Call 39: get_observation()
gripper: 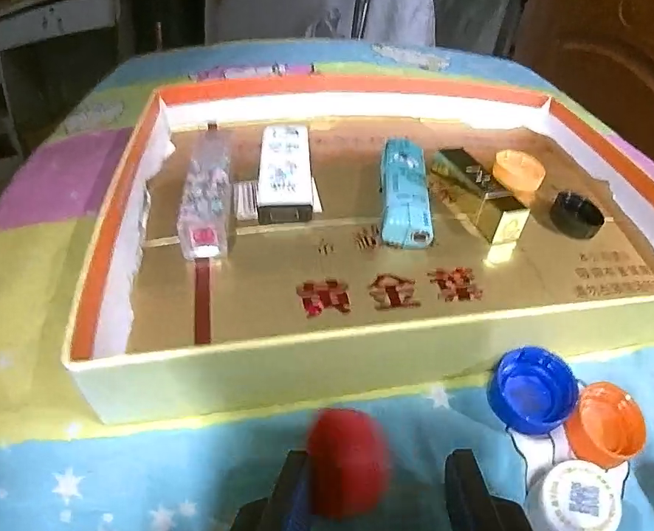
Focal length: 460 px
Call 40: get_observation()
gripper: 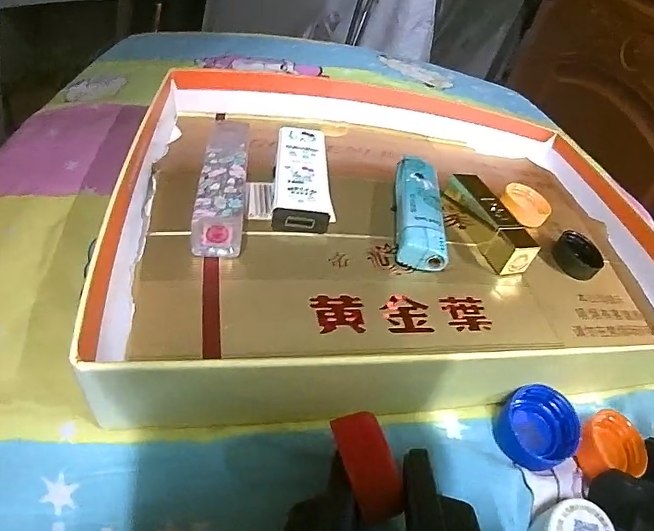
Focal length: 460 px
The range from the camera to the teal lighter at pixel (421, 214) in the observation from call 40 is 21 centimeters.
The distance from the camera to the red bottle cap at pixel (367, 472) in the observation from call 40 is 10 centimeters.
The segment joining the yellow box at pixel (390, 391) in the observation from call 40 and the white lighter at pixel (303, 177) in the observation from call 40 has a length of 12 centimeters.
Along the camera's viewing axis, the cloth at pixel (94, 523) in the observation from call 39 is 10 centimeters out.
